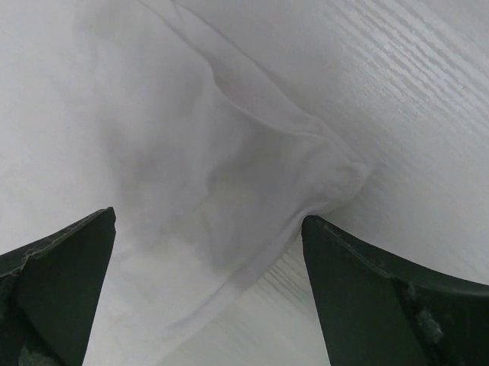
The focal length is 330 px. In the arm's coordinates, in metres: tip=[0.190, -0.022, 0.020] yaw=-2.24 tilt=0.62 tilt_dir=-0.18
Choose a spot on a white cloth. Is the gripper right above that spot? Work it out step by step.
White cloth: at (69, 112)
Going straight down, the gripper lands at: (215, 210)
Error right in the picture ≈ -0.077 m
Error up in the picture ≈ 0.044 m
Picture right, in the arm's axes = (cos(yaw), sin(yaw)) = (cos(-2.24), sin(-2.24)) = (-0.620, -0.784)
Picture up, in the arm's axes = (-sin(yaw), cos(yaw)) = (0.784, -0.620)
Move = error right × picture right + error up × picture up = -0.077 × (-0.620, -0.784) + 0.044 × (0.784, -0.620) = (0.082, 0.033) m
Target = tip + move = (0.190, -0.022) + (0.082, 0.033) = (0.272, 0.011) m
Length of the move = √(0.082² + 0.033²) = 0.088 m
Lined up (within 0.02 m)? 0.088 ≥ 0.02, so no
